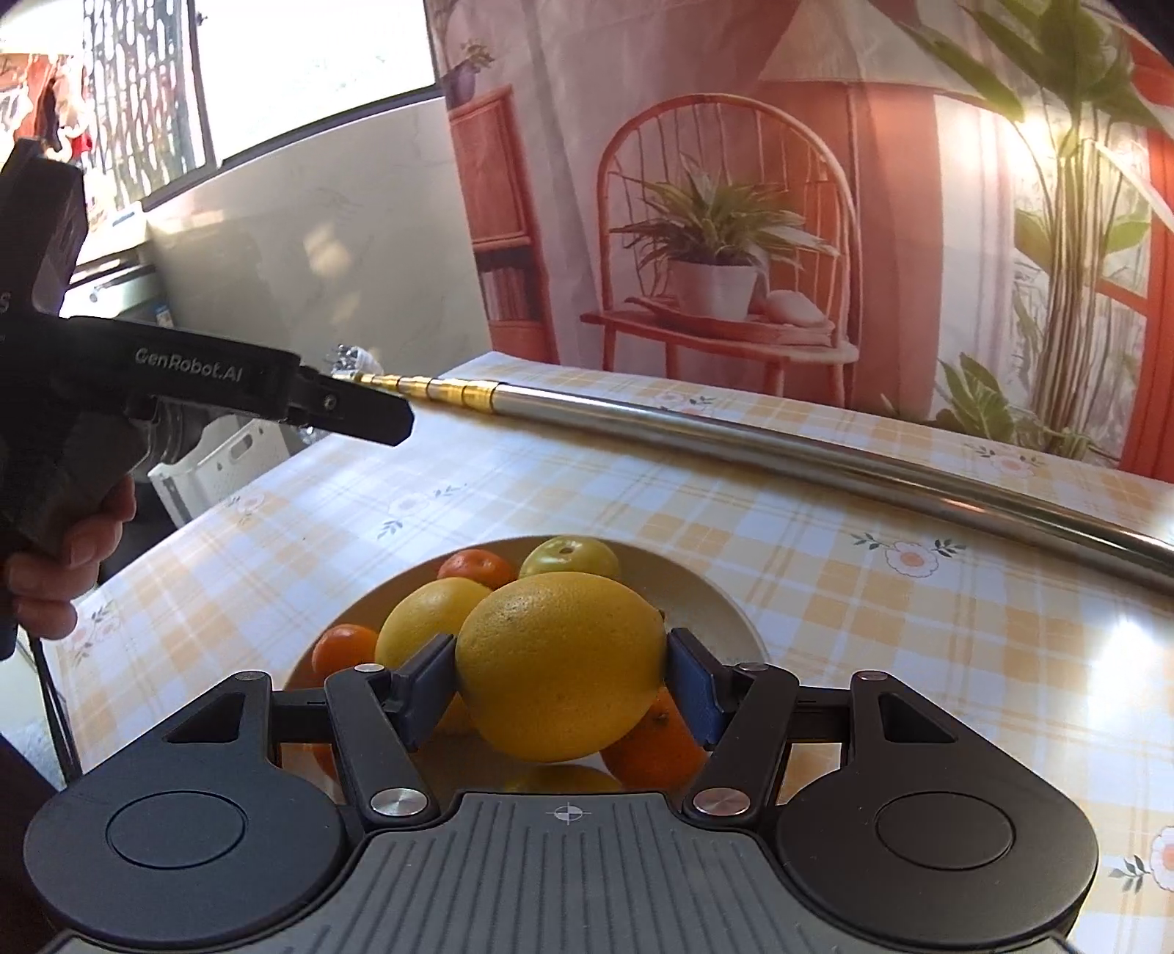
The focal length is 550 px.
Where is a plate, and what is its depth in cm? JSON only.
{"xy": [454, 763], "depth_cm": 19.2}
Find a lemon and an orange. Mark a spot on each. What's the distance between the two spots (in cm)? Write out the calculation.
Lemon: at (560, 657), depth ≈ 11.4 cm
Orange: at (658, 756), depth ≈ 15.6 cm
Offset across the image ≈ 5.4 cm
Depth offset = 15.6 − 11.4 = 4.2 cm
Total distance = √(offset across the image² + depth offset²) = √(5.4² + 4.2²) = 6.8 cm
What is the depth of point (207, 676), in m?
0.252
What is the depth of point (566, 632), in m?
0.116
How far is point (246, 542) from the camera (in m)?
0.367
